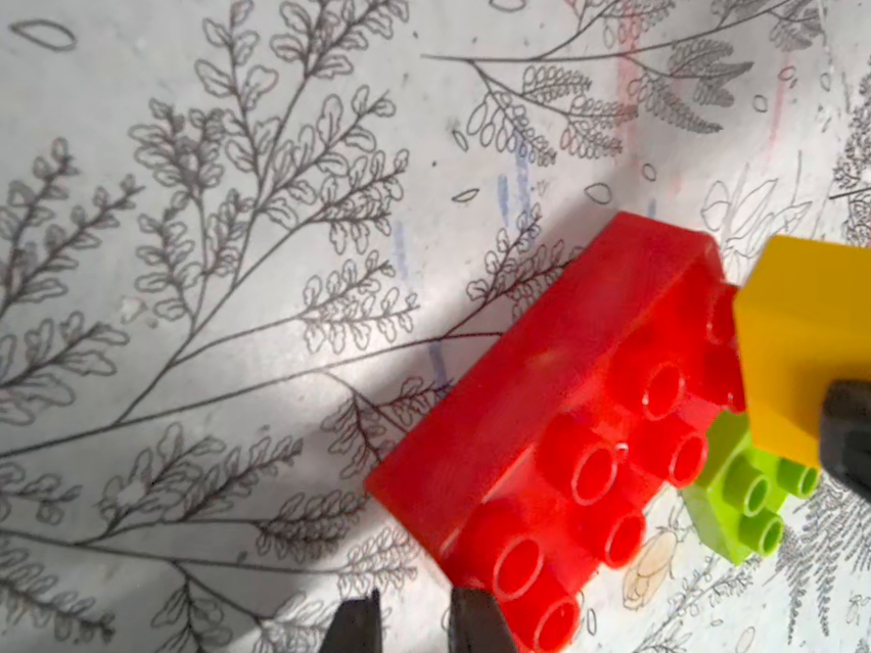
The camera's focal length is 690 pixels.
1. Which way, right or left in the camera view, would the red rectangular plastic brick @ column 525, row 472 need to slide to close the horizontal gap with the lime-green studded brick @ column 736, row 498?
Right
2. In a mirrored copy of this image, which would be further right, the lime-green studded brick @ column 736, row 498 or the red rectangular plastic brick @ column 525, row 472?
The red rectangular plastic brick
